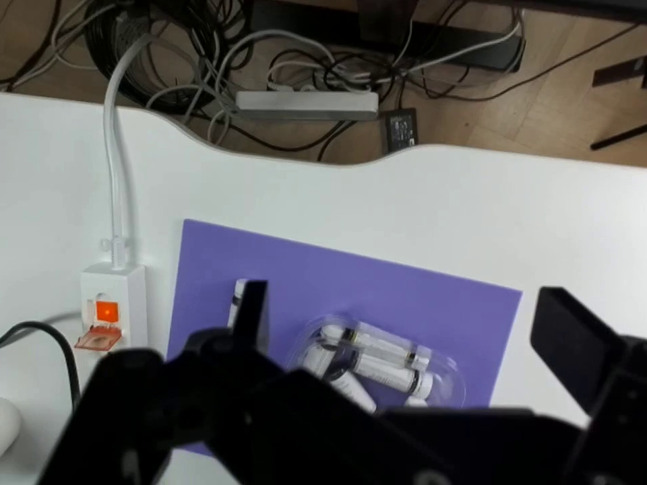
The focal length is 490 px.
The spot at <633, 397> — depth (cm)? Answer: 9.3 cm.
Which is more close to camera, the spot at <232, 340> or the spot at <32, 308>? Answer: The spot at <232, 340>.
Who's farther from the camera here, the container located at <449, 388> or the spot at <419, 93>? Answer: The spot at <419, 93>.
Depth estimate for the spot at <244, 107>, please. (Unit: cm) Answer: 118.5 cm.
Of the spot at <379, 263> and the spot at <259, 321>, is the latter farther from the camera? Answer: No.
How far is the container located at <449, 388> from the spot at <419, 93> (cm)? Answer: 93.5 cm.
